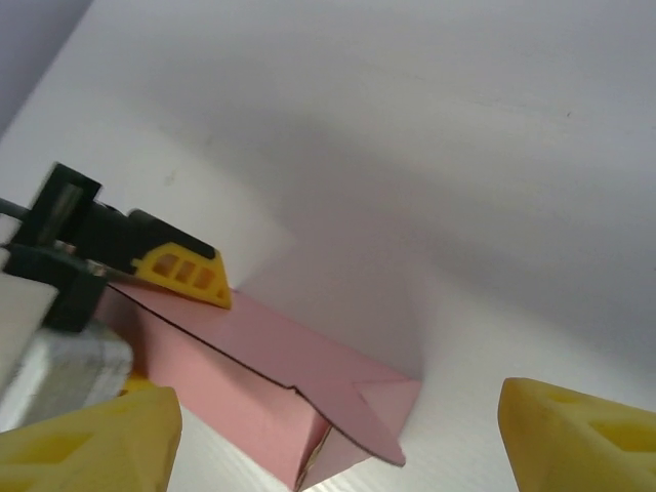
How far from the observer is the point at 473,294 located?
22.9 cm

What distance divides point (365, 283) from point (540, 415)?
18.4 cm

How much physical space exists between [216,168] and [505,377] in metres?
0.27

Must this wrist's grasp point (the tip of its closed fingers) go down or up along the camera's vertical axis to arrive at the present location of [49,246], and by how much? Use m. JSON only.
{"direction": "up", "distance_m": 0.035}

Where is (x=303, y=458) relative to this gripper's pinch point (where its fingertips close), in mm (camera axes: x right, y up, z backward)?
(-10, -34, -37)

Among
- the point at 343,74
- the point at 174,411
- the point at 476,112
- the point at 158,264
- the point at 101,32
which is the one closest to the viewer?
the point at 174,411

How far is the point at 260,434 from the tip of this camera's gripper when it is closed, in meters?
0.06

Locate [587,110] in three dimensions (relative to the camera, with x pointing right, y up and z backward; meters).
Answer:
(0.150, 0.079, -0.231)

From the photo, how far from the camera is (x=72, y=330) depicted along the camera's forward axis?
5.16 inches

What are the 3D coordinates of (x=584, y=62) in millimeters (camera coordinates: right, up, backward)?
(154, 111, -240)

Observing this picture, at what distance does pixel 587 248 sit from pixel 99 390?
232mm

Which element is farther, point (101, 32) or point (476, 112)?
point (101, 32)

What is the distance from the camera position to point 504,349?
8.43 inches

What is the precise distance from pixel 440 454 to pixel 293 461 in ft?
0.38

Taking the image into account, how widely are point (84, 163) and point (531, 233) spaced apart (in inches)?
17.80

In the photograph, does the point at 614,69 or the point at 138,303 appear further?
the point at 614,69

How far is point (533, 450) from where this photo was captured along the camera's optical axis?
3.11 inches

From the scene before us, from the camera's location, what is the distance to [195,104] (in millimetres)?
387

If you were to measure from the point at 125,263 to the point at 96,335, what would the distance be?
4.5 cm

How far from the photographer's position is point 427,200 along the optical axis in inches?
10.12

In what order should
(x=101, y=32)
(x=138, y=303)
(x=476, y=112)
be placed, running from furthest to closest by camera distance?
(x=101, y=32) → (x=476, y=112) → (x=138, y=303)

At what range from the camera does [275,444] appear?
5.36 inches

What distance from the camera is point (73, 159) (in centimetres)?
45.4

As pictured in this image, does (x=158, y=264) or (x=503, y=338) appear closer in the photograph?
(x=158, y=264)

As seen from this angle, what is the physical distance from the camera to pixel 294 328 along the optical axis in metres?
0.25

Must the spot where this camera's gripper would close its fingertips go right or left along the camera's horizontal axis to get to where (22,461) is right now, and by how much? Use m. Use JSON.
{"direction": "left", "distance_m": 0.053}

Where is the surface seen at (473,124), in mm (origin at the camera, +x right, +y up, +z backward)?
(93, 79, -259)
